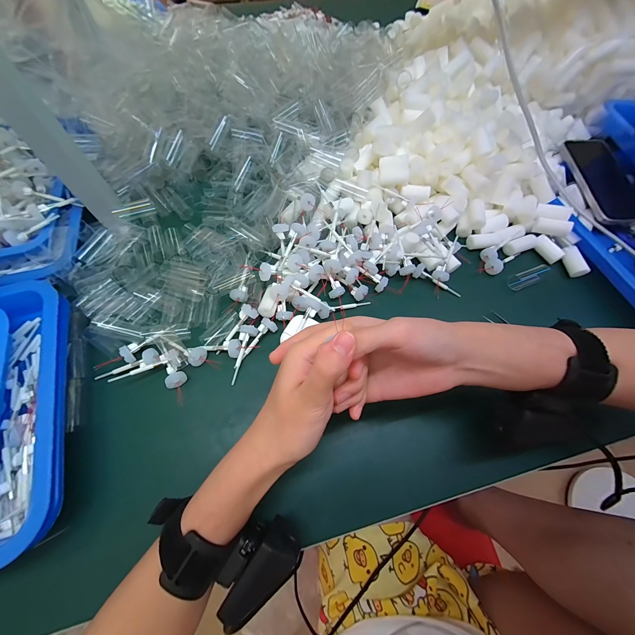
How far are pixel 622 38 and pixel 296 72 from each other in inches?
19.99

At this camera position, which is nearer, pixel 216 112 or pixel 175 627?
pixel 175 627

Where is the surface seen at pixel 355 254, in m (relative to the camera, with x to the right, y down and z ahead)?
(0.046, -0.076, 0.323)

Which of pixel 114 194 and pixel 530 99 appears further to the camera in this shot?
pixel 530 99

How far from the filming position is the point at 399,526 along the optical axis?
0.403 metres

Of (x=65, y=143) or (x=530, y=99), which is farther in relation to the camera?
(x=530, y=99)

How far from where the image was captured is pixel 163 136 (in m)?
0.393

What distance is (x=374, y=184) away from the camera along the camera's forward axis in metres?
0.387

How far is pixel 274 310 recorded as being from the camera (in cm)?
31.9

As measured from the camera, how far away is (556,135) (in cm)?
45.0

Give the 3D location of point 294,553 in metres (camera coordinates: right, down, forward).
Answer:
(-0.018, 0.178, 0.201)

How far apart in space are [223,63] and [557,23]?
0.536 metres

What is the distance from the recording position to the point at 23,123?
0.862 feet

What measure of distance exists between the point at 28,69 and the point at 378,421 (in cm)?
59.2

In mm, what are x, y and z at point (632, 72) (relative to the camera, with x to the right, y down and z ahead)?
(513, -399, 435)

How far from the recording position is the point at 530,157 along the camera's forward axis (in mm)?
373

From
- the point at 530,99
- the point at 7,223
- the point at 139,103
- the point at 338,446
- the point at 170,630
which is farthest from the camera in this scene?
the point at 530,99

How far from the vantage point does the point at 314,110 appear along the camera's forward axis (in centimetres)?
43.8

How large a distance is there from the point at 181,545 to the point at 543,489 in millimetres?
1222

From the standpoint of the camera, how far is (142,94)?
392 mm

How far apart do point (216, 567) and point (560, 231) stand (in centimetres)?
53.6

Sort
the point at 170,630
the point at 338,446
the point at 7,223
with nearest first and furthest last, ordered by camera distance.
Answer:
the point at 170,630
the point at 338,446
the point at 7,223

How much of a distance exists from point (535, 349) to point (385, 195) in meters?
0.285
